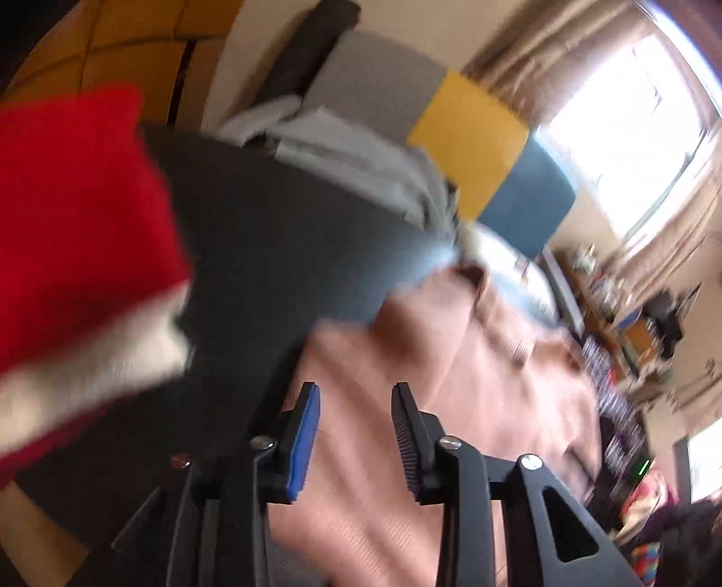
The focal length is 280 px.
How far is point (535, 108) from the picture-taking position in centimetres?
65.0

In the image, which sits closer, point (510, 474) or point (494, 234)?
point (510, 474)

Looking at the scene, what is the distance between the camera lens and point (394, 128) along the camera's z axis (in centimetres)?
77.2

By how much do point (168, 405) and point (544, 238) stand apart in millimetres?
1269

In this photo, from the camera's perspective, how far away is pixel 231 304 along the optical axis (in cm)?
24.1

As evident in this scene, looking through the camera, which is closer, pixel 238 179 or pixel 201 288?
pixel 201 288

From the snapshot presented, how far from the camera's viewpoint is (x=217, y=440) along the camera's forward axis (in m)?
0.175

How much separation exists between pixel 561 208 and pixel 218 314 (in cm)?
122.5

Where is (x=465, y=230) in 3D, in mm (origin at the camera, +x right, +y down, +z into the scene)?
(361, -268, 836)

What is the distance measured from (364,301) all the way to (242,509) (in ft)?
0.914

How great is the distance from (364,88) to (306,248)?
0.754 m

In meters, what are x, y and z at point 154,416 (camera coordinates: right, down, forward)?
(-0.151, 0.079, 0.160)

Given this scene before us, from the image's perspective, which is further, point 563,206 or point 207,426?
point 563,206

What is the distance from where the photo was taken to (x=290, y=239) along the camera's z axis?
32.3cm

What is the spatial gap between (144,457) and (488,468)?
0.216m

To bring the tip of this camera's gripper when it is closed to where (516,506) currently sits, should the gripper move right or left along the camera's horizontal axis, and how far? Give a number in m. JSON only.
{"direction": "right", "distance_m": 0.045}

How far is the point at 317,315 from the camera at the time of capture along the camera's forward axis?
0.923ft

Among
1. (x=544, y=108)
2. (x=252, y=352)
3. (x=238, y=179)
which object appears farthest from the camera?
(x=544, y=108)

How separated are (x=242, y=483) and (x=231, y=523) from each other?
14 mm

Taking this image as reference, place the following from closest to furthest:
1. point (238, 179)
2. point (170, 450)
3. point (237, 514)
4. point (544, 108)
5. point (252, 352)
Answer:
point (237, 514)
point (170, 450)
point (252, 352)
point (238, 179)
point (544, 108)

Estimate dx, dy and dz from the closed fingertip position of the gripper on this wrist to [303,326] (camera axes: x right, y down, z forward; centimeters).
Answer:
(-4.9, -2.1, 13.6)

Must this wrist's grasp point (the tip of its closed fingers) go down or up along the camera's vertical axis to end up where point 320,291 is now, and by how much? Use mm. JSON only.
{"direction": "up", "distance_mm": 57}

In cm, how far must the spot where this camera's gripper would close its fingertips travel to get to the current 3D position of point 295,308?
16.0

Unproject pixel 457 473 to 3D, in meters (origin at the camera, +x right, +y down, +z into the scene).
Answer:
(0.028, 0.043, 0.063)

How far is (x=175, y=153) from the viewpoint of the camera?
327 mm

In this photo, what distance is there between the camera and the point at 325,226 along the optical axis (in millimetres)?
365

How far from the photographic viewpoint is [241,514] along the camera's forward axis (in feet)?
0.156
